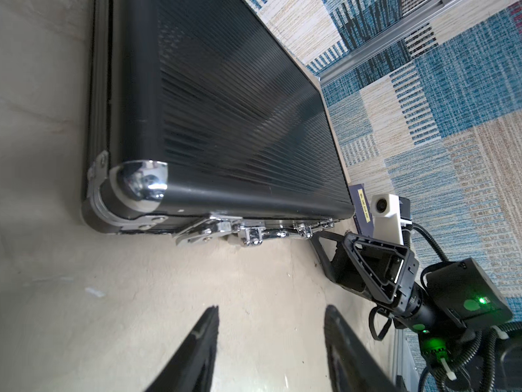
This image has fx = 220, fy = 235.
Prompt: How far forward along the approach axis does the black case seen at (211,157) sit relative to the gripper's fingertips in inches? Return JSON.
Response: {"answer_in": 2.2}

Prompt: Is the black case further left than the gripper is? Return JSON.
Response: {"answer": true}

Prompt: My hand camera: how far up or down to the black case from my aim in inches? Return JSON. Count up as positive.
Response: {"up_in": 1.9}

